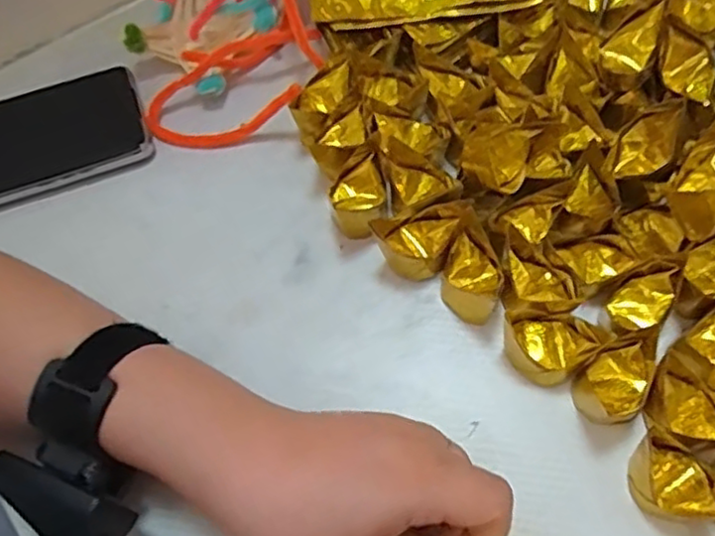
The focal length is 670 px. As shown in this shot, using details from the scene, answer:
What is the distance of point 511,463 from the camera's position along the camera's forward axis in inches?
13.97

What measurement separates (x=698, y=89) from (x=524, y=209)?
4.97 inches

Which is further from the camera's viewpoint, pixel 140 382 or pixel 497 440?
pixel 497 440

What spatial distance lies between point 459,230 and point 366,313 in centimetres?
7.3

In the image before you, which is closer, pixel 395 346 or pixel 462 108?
pixel 395 346

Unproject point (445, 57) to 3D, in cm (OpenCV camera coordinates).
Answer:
(6.0, -14.0, 45.3)

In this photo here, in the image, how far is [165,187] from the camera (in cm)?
45.0

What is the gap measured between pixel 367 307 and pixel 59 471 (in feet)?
0.594

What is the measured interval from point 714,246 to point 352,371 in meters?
0.220

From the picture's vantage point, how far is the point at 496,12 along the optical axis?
45.3 cm

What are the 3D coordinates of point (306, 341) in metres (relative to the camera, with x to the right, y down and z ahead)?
(-0.029, 0.043, 0.390)

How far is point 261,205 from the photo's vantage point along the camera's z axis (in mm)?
436

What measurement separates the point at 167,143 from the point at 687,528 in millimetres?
389

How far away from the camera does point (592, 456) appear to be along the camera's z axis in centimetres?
35.1

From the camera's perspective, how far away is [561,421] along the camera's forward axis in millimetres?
362

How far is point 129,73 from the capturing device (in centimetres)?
47.5

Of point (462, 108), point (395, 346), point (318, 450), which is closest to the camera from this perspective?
point (318, 450)

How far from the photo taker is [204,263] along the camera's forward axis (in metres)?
0.420

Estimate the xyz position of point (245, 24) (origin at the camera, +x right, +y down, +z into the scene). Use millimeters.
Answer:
(-77, -170, 483)

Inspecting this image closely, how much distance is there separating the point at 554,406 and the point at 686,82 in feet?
0.692

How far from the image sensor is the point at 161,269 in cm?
41.7

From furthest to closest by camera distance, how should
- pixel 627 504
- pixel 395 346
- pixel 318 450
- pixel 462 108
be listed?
pixel 462 108
pixel 395 346
pixel 627 504
pixel 318 450
